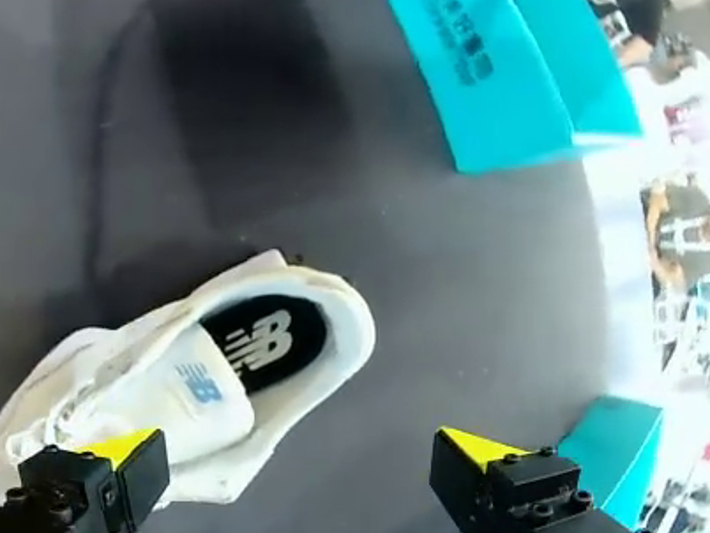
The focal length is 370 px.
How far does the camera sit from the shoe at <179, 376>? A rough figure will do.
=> 164 millimetres
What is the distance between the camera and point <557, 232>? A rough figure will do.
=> 469 millimetres
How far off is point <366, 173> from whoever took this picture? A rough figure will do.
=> 322 millimetres
